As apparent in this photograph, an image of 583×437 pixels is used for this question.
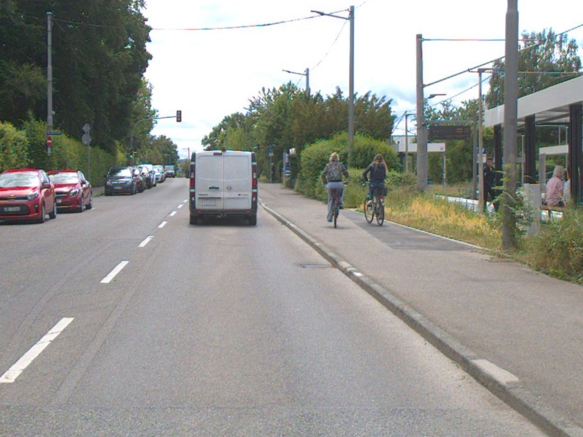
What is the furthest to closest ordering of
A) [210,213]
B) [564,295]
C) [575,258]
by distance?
[210,213], [575,258], [564,295]

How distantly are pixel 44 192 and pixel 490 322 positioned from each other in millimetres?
20349

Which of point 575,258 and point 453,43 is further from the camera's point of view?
point 453,43

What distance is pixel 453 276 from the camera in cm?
1404

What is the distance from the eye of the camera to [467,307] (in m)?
10.8

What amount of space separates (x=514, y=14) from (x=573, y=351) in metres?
10.3

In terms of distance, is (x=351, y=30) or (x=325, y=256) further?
(x=351, y=30)

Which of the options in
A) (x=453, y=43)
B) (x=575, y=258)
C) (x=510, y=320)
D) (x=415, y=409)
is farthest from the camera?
(x=453, y=43)

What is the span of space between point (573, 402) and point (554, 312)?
13.8 ft

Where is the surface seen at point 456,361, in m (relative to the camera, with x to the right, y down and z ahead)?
(1.37, 1.13, 8.22)

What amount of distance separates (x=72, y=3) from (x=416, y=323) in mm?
58999

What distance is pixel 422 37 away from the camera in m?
37.4

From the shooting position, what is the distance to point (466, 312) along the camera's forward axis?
10.3 metres

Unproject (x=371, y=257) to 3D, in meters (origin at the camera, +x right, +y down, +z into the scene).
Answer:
(1.36, 0.63, 16.69)

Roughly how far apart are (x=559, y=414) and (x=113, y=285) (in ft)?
26.5

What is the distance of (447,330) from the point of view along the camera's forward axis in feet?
30.0

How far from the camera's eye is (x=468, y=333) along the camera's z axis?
354 inches

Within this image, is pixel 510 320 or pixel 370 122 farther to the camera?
pixel 370 122

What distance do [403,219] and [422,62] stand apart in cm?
1112

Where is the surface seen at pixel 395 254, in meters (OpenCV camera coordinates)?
(1.85, 0.60, 17.43)

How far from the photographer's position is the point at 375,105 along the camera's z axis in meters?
59.0

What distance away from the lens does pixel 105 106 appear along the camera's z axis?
247 ft

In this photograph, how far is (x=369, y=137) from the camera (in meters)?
55.3
